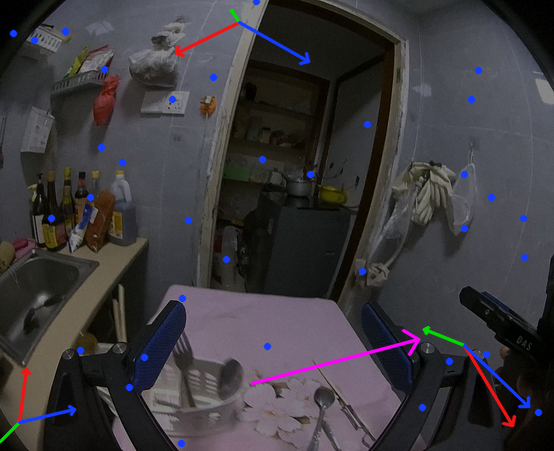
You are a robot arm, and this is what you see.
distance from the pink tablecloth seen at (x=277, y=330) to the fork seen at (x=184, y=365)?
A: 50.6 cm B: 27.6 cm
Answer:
B
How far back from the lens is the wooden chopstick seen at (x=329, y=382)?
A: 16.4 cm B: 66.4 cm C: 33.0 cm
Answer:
C
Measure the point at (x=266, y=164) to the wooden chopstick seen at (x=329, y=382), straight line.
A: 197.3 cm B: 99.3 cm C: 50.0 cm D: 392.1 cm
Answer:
A
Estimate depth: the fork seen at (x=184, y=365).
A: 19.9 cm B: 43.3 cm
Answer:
A
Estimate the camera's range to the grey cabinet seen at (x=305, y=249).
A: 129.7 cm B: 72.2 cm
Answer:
A
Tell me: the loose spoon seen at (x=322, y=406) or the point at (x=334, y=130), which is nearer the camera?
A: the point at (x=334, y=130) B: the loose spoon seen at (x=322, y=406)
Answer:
B
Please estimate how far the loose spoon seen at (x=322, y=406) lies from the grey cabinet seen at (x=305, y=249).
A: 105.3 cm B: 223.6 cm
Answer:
A
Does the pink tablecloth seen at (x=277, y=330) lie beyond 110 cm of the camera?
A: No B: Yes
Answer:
A
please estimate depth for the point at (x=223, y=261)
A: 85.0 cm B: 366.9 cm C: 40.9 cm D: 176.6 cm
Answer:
D
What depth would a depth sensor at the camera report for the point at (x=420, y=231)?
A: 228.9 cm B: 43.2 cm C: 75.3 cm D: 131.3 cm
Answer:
C
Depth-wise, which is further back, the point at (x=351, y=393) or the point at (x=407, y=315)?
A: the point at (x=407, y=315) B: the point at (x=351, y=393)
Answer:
A
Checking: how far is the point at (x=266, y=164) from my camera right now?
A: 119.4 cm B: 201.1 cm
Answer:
B
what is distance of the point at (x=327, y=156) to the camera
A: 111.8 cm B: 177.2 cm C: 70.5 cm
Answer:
B
